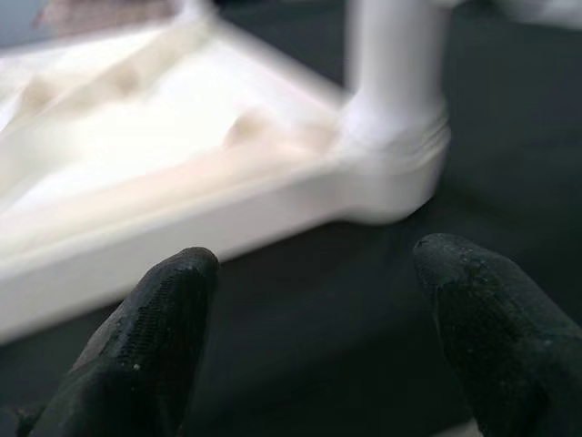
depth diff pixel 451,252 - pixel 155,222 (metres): -0.076
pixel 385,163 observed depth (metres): 0.180
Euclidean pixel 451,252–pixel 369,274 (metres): 0.099
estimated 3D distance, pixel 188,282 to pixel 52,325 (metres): 0.138
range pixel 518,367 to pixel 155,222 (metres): 0.140
